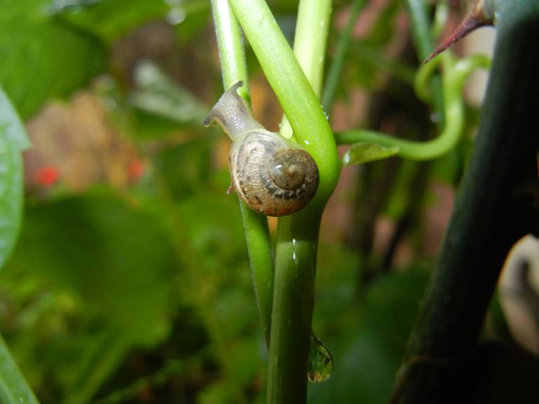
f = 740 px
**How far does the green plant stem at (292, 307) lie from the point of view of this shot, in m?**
I'd estimate 0.092 meters.

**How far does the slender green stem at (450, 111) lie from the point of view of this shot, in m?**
I'd estimate 0.133 meters.

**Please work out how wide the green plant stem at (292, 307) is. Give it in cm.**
Best guess: 0.5 centimeters.

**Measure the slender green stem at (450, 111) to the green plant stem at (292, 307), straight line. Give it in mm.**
The distance is about 58 millimeters.

